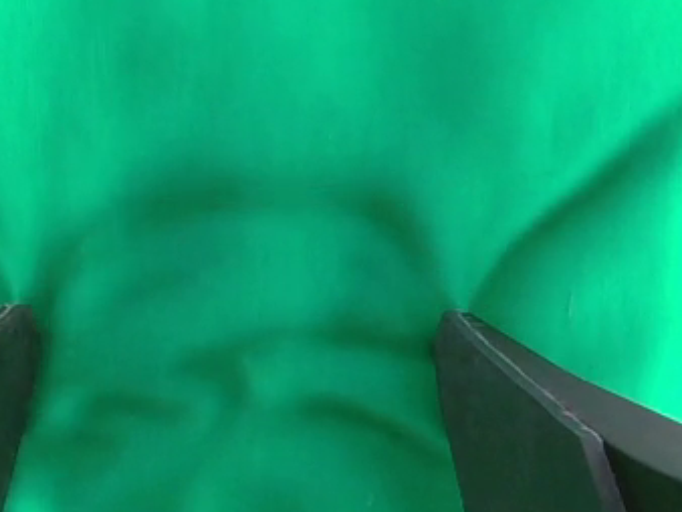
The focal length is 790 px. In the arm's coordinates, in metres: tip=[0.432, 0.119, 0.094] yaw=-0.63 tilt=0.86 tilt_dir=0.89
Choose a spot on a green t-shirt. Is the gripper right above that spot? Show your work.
Green t-shirt: at (249, 63)
Where the gripper would land: (230, 330)
Error right in the picture: about 0.003 m
Error up in the picture: about 0.049 m
Picture right, in the arm's axes = (cos(yaw), sin(yaw)) = (cos(-0.63), sin(-0.63)) = (0.808, -0.589)
Picture up, in the arm's axes = (-sin(yaw), cos(yaw)) = (0.589, 0.808)
Move = error right * picture right + error up * picture up = 0.003 * (0.808, -0.589) + 0.049 * (0.589, 0.808) = (0.031, 0.038) m
Goal = tip + move = (0.432, 0.119) + (0.031, 0.038) = (0.463, 0.157) m
Distance to move = sqrt(0.031^2 + 0.038^2) = 0.049 m
Lined up (within 0.02 m)? 0.049 >= 0.02, so no
